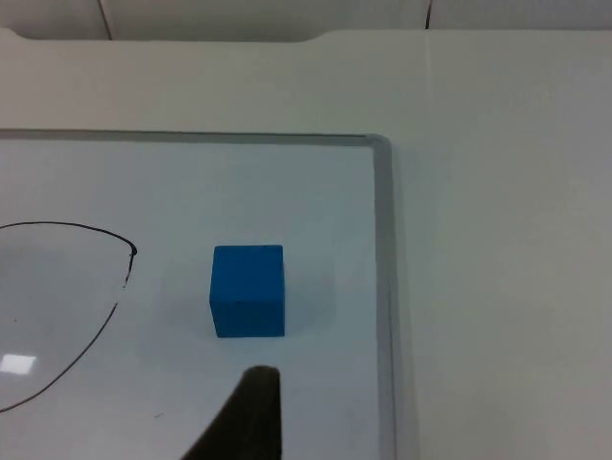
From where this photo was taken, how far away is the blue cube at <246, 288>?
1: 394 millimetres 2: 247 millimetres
1

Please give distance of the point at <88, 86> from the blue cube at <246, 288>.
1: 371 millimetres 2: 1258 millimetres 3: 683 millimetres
1

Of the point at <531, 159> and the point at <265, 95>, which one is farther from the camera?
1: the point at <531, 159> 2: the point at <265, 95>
2

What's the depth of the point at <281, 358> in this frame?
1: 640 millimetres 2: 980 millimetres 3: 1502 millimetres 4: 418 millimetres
4

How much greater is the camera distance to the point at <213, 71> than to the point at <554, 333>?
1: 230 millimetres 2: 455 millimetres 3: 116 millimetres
1

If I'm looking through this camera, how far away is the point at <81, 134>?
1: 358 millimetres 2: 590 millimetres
2

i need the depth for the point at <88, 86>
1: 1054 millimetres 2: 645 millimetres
2

